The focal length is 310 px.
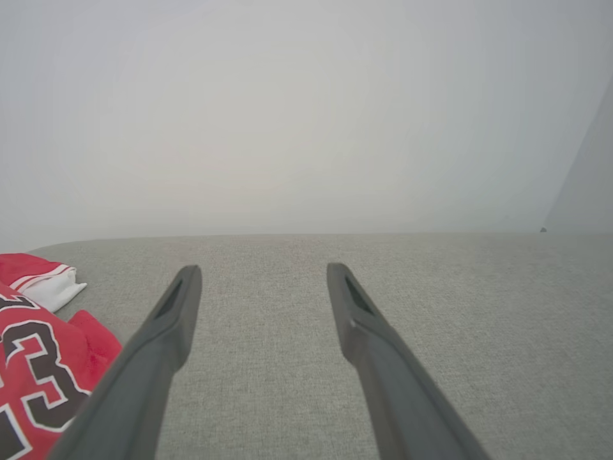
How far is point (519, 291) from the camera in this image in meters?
0.355

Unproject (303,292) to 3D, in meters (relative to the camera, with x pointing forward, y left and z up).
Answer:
(0.332, 0.004, -0.065)

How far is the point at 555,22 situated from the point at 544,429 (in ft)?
2.016

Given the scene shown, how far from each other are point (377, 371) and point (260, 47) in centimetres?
49.2

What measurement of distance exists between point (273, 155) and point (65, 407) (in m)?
0.442

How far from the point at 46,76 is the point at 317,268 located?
18.59 inches

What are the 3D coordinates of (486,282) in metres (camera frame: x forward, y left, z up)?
(0.366, -0.193, -0.057)

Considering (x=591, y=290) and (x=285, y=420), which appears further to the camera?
(x=591, y=290)

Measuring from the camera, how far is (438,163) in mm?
610

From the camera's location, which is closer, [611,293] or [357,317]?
[357,317]

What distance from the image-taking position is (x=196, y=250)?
401mm

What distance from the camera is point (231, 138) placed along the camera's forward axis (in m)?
0.511

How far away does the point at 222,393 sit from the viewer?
8.99 inches

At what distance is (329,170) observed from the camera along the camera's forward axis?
1.877 ft

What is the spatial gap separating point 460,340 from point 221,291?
0.227 m

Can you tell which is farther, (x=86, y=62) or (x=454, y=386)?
(x=86, y=62)

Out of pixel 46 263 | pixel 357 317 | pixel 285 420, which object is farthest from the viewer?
pixel 46 263

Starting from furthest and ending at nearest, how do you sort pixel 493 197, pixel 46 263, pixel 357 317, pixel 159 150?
pixel 493 197 → pixel 159 150 → pixel 46 263 → pixel 357 317

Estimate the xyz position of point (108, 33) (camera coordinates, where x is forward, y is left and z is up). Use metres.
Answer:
(0.397, 0.274, 0.274)

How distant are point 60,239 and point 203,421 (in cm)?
51.5

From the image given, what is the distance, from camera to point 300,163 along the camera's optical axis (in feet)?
1.821

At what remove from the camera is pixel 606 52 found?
1.910ft

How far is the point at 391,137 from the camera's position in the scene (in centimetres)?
56.7
